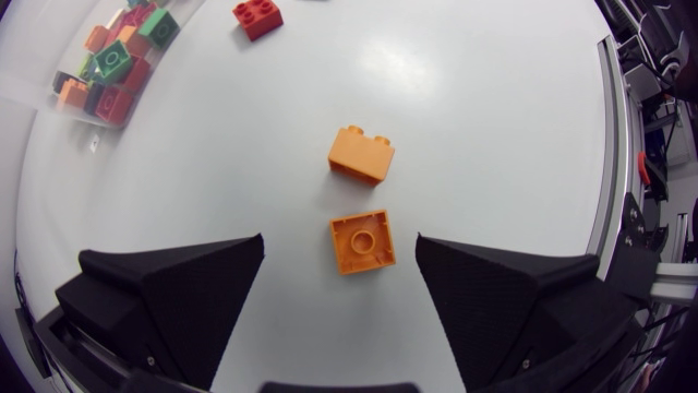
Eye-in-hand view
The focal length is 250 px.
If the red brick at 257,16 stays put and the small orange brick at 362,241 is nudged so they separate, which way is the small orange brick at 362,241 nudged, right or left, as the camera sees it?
Right.
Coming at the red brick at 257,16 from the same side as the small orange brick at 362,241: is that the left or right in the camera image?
Right.
